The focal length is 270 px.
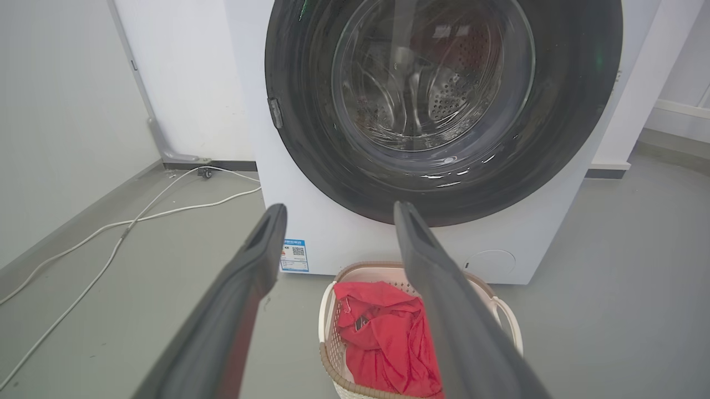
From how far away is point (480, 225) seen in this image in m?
0.550

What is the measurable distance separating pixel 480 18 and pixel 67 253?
123.6cm

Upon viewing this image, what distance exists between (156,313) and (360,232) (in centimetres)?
52.7

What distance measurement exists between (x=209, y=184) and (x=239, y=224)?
1.126ft

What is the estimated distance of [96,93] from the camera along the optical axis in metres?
0.861

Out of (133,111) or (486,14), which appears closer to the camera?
(486,14)

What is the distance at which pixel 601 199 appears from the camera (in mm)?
955

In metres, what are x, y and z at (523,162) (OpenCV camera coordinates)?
(0.273, -0.048, 0.431)

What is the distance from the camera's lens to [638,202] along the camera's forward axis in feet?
3.066

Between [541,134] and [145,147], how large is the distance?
1.317m

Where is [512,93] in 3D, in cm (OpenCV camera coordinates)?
(26.0, -16.1, 43.5)

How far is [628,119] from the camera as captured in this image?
3.142 feet

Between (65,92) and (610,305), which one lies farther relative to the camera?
(65,92)

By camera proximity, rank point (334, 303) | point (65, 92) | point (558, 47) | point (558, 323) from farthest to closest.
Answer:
point (65, 92) → point (558, 323) → point (334, 303) → point (558, 47)

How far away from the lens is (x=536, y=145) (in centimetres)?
41.7

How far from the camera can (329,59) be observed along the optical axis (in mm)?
417

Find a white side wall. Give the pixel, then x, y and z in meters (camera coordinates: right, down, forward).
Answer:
(61,111), at (-0.869, -0.241, 0.760)

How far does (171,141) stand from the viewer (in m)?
1.163
